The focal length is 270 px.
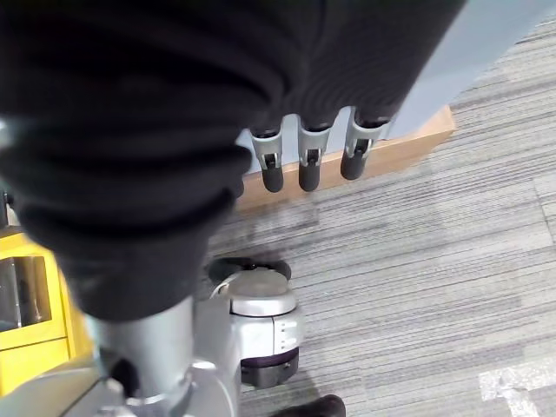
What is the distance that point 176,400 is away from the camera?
0.407 feet

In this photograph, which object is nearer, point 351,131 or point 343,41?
point 343,41

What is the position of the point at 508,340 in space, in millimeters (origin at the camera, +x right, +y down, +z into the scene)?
(506, 247, 566)

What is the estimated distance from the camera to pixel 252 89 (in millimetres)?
57

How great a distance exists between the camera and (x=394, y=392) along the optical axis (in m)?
0.582

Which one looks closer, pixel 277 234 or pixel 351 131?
pixel 351 131

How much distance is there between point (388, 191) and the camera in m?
0.631

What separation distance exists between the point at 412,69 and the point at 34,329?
54.4 cm

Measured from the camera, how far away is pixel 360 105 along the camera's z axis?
100 mm

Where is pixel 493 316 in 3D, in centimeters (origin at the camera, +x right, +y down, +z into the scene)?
(47.9, 19.9, 57.5)

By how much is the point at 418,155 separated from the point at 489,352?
0.437 meters

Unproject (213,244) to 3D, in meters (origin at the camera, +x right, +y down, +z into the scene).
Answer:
(-0.124, 0.055, 0.660)

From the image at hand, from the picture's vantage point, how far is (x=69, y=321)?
406 mm

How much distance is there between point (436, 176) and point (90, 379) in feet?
2.318

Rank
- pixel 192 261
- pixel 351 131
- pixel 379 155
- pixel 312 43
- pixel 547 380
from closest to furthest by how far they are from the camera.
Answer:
1. pixel 312 43
2. pixel 192 261
3. pixel 351 131
4. pixel 379 155
5. pixel 547 380

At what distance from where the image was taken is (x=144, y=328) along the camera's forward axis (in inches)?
3.37

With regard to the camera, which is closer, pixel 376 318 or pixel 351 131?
pixel 351 131

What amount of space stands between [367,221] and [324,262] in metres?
0.137

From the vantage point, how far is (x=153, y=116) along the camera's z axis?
5.0 centimetres

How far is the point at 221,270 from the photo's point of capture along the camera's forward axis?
59.6 cm

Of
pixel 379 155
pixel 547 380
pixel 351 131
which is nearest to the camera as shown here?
pixel 351 131

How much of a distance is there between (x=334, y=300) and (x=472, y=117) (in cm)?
52.1
